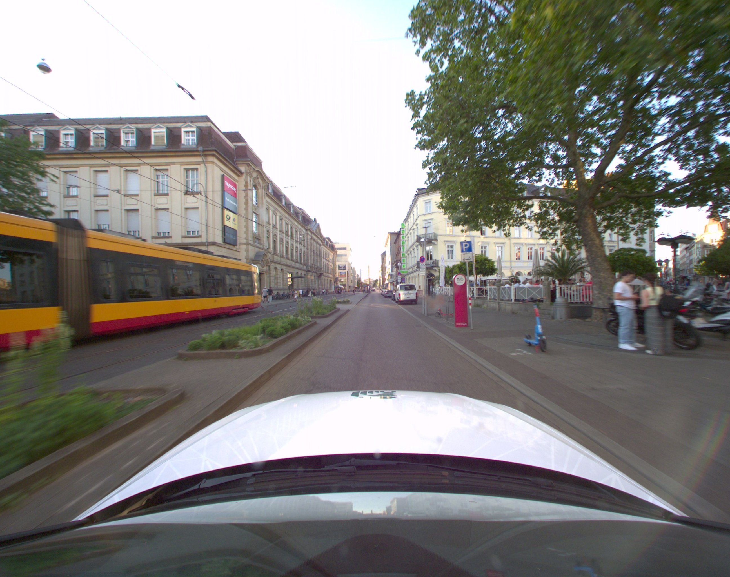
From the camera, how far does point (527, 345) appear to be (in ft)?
22.3

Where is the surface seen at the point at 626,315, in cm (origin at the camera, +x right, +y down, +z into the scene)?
(578, 64, 617)

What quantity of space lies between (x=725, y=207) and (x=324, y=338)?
2046 centimetres

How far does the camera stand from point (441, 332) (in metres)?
9.28

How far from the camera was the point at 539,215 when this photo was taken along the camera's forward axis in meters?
16.3

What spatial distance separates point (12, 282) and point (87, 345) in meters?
2.83

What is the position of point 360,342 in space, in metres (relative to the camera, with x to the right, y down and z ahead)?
(-0.28, 1.54, 7.63)

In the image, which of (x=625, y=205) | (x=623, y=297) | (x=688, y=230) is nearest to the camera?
(x=623, y=297)

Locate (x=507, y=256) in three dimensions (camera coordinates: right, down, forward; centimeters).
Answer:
(2155, -477, 4300)

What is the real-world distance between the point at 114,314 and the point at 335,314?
28.6ft

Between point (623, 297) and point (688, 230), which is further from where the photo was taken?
point (688, 230)

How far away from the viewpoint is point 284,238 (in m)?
52.2

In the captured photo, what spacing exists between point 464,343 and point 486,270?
1564 centimetres

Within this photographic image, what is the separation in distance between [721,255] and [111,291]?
81471 millimetres

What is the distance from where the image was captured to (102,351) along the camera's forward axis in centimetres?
672

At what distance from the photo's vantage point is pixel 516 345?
6908mm

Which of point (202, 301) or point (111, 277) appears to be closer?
point (111, 277)

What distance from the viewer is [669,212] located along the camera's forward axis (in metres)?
13.8

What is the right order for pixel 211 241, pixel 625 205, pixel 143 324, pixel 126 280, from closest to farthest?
pixel 126 280
pixel 143 324
pixel 625 205
pixel 211 241

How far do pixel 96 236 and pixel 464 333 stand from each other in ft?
38.2

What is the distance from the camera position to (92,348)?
7026mm

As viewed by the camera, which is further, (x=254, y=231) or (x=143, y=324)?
(x=254, y=231)

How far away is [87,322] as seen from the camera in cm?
766
